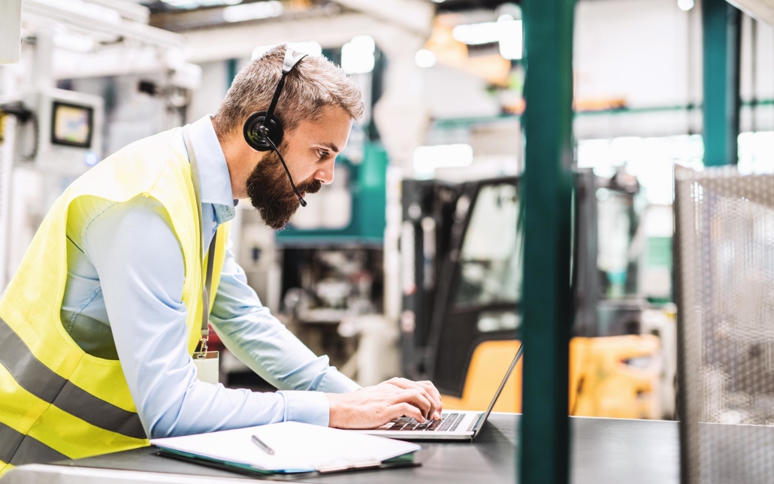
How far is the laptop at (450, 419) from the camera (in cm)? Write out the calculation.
Edge pixels: (364, 432), (523, 345)
Actual size ≈ 37.1 cm
Size in pixels = √((523 - 364)² + (432 - 345)²) = 181 px
Focal length ≈ 730 px
Depth = focal length · actual size / size in pixels = 730 · 37.1 / 181 = 149.6 cm
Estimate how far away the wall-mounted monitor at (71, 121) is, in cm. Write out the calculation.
Edge pixels: (71, 103), (71, 146)
Actual size ≈ 24.6 cm
Size in pixels = 146 - 103 = 43 px
Depth = focal length · actual size / size in pixels = 730 · 24.6 / 43 = 417.6 cm
